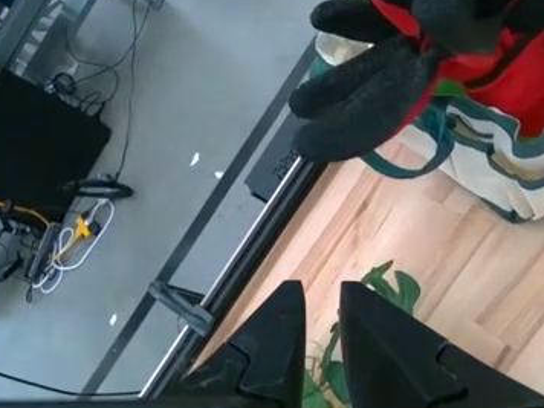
further back: the point at (182,204) or the point at (6,259):
The point at (6,259).
distance camera to the point at (456,286):
1.3 ft.
lens-to-point at (485,254) distance:
1.3 ft.
the point at (23,20) camera distance:
7.4 ft.
the point at (204,129) camera distance:
6.7 ft.
the point at (489,77) observed depth:
0.9 ft.
the point at (23,20)–the point at (485,254) distance:
8.0 ft.
